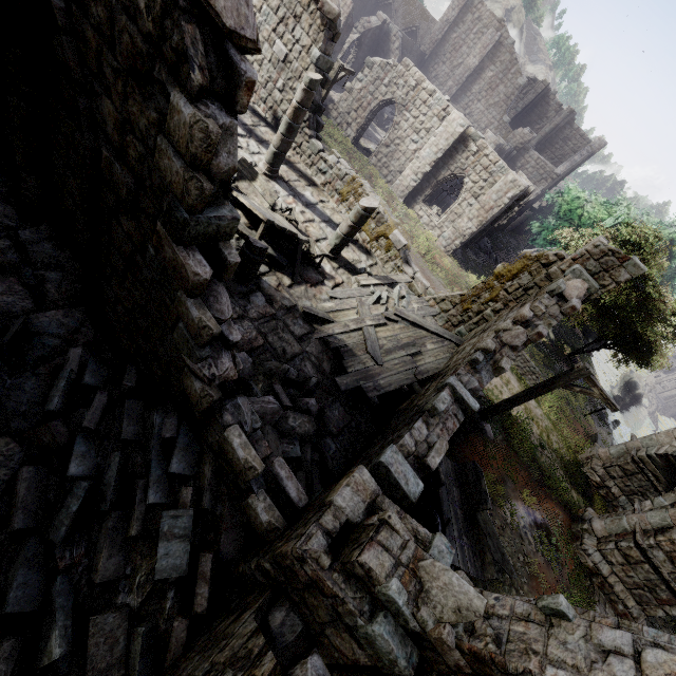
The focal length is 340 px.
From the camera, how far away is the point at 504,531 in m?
10.7

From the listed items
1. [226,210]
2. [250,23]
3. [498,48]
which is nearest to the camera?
[250,23]

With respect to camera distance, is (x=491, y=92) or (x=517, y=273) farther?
(x=491, y=92)

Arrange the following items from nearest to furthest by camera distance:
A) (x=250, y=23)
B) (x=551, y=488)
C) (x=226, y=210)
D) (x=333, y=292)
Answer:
(x=250, y=23)
(x=226, y=210)
(x=333, y=292)
(x=551, y=488)

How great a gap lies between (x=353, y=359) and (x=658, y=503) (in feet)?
43.1

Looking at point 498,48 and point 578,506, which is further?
point 498,48

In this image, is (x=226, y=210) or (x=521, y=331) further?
(x=521, y=331)

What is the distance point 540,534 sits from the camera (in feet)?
38.6

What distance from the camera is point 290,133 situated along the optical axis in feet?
34.8

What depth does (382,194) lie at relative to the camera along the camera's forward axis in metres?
22.2

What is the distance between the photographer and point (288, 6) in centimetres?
1192

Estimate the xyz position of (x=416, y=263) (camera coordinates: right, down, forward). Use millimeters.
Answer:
(4489, -4248, 19281)

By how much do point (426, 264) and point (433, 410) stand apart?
15.3 metres

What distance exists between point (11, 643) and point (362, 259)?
11.6m

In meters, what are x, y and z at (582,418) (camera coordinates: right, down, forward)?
(15.92, 5.26, 22.00)

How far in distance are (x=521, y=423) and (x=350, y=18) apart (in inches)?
1235

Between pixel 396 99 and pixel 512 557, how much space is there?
24999 millimetres

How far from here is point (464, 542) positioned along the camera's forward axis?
831cm

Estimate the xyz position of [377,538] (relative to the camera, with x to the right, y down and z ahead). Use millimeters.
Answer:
(402, 2033, 3434)

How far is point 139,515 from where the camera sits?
4.10m

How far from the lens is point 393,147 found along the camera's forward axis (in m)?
23.0

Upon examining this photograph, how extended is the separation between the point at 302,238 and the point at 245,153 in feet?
15.6

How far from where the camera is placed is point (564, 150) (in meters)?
40.5
